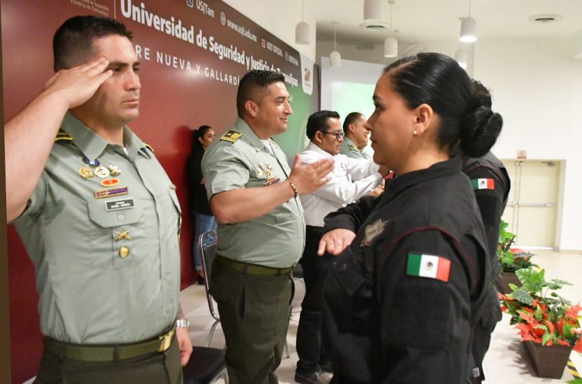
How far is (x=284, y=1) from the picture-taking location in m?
6.51

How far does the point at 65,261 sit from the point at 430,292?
874 mm

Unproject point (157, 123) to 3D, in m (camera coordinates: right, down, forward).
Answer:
(-1.09, -0.56, 3.67)

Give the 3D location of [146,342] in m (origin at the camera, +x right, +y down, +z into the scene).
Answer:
(-0.40, 0.41, 1.24)

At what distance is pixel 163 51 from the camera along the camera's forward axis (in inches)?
144

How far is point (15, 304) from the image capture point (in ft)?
7.77

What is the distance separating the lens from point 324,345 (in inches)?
40.9

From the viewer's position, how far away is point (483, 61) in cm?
860

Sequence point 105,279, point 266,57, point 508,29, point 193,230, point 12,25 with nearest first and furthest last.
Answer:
point 105,279 → point 12,25 → point 193,230 → point 266,57 → point 508,29

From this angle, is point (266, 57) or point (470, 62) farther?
point (470, 62)

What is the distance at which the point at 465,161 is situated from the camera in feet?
5.89

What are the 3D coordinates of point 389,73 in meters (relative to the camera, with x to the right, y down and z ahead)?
(0.24, -0.28, 1.08)

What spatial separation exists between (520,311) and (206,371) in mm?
1798

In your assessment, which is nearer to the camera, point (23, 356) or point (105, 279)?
point (105, 279)

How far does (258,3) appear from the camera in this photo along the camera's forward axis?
18.4ft

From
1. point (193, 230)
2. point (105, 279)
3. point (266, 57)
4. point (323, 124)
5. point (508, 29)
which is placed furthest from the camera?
point (508, 29)

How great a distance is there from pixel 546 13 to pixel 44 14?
24.0 ft

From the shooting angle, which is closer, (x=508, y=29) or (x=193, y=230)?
(x=193, y=230)

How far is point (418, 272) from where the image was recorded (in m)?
0.82

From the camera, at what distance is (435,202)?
898mm

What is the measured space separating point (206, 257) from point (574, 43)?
27.7 feet

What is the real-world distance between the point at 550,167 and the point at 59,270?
9478 millimetres

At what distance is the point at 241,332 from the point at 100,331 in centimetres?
95
